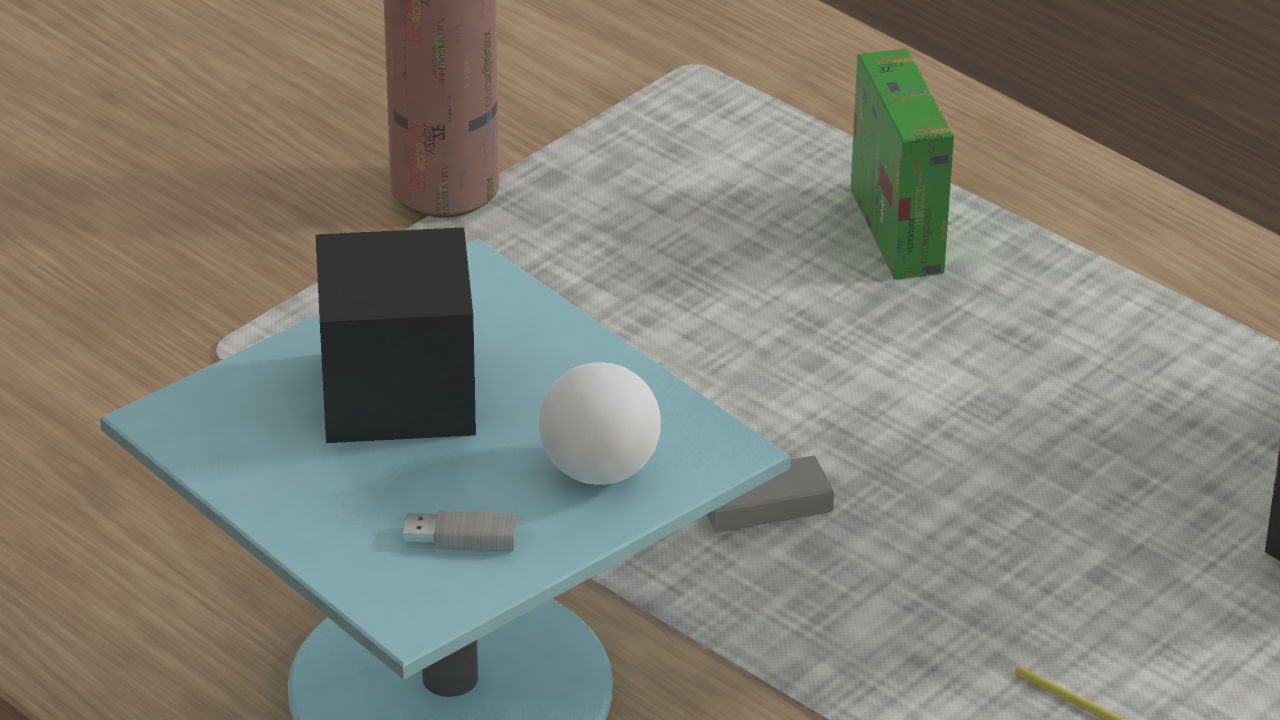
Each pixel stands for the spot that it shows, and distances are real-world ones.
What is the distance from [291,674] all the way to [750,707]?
0.623 feet

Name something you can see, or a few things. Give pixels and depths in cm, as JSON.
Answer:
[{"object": "cube", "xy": [396, 335], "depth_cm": 144.1}, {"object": "ball", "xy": [599, 423], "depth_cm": 141.8}]

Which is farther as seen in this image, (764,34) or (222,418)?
(764,34)

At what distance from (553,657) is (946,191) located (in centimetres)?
33.8

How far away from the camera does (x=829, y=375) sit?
1.728m

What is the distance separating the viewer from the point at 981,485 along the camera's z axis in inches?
65.51

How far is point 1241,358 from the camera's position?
174.1 cm

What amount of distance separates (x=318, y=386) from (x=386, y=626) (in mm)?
150

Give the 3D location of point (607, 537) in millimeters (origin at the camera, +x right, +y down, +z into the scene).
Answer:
(-12, 67, 1424)

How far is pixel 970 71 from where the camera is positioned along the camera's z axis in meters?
3.283

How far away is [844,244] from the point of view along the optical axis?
1812 mm

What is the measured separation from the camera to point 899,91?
5.820ft

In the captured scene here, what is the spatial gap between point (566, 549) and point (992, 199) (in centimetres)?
49.7

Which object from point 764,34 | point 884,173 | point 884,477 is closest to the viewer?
point 884,477

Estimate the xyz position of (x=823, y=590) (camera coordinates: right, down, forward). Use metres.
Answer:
(0.078, 0.098, 1.605)

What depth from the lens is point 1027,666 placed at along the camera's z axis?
156.7cm

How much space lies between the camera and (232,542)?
5.350 feet
